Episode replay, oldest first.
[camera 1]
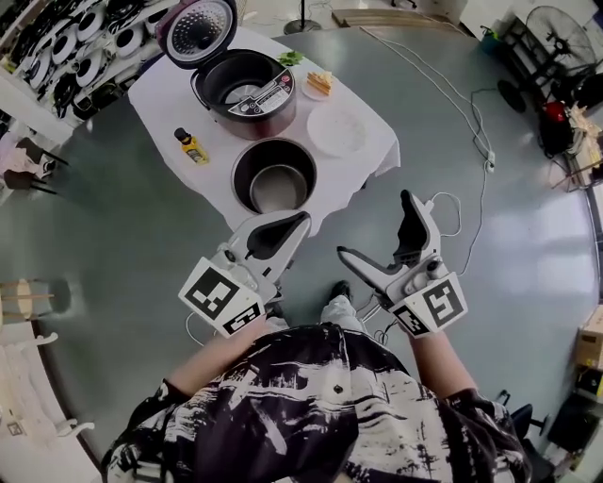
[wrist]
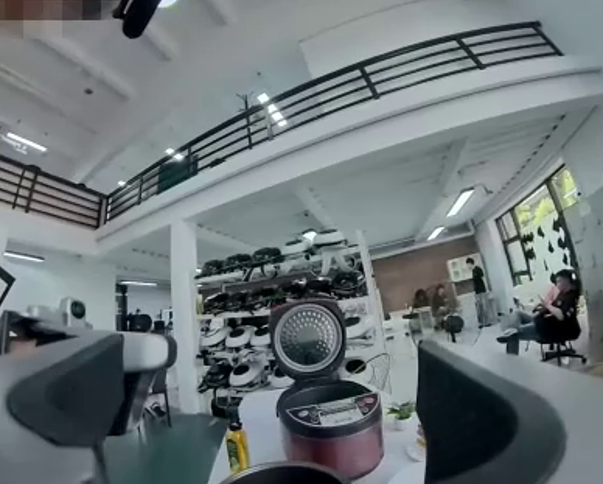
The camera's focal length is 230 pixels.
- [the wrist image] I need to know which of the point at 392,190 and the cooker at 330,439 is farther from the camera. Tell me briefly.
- The point at 392,190, I'd say.
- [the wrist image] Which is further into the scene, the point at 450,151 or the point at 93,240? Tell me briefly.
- I think the point at 93,240.
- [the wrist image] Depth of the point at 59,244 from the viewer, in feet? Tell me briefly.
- It's 8.8 ft away.
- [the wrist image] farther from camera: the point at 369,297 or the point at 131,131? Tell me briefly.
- The point at 131,131 is deeper.
